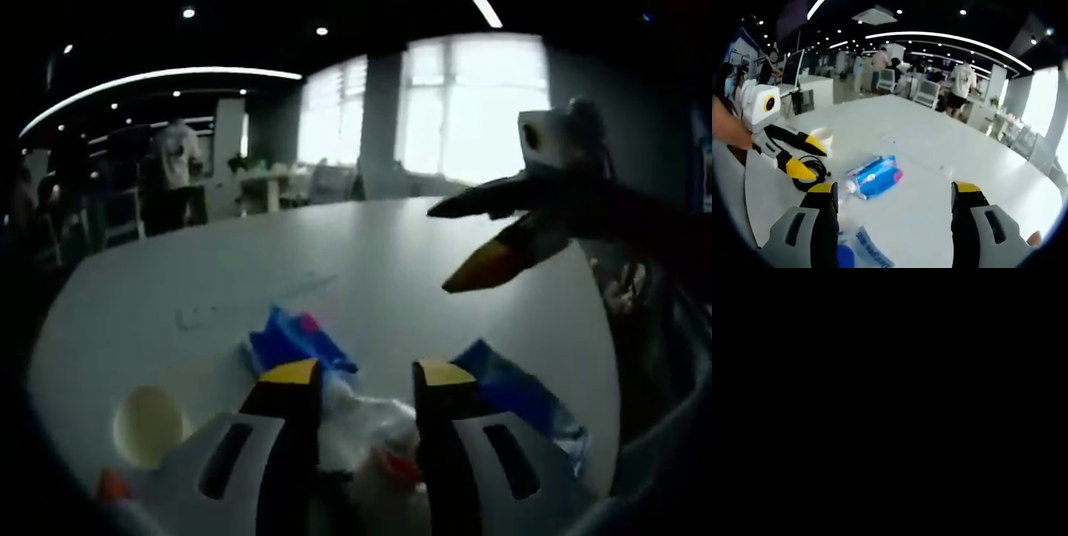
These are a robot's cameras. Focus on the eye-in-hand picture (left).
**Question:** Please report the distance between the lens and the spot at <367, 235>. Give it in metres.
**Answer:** 0.716 m

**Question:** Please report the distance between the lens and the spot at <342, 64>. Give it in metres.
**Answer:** 2.822 m

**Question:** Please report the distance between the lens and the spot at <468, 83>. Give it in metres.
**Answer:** 1.759 m

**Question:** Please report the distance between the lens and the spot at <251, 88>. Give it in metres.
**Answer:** 3.602 m

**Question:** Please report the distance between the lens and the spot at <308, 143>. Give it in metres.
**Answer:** 3.861 m

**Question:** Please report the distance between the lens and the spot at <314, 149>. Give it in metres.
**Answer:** 3.759 m

